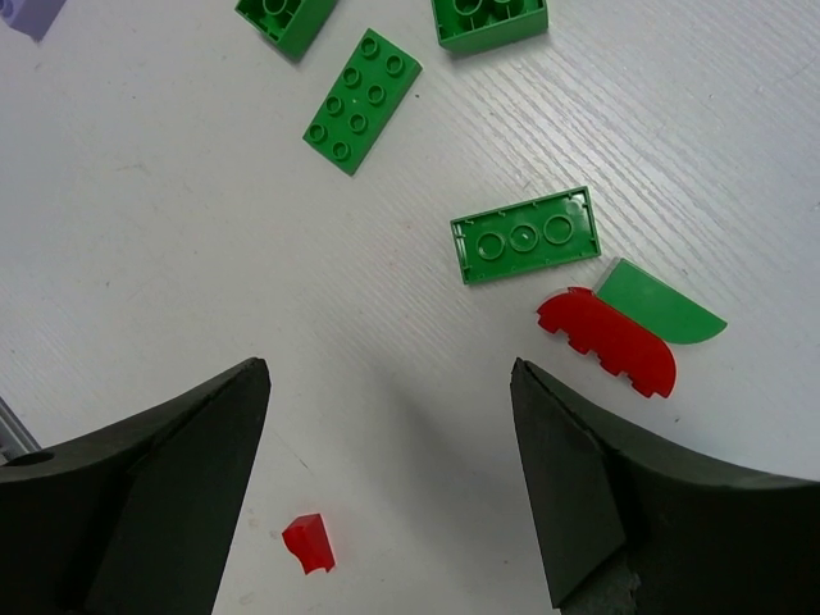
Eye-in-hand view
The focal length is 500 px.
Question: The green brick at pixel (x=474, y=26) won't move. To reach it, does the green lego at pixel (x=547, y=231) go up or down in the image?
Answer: up

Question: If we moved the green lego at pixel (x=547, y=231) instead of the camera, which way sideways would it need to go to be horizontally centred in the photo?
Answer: left

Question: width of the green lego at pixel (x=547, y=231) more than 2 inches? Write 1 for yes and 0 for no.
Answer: 0

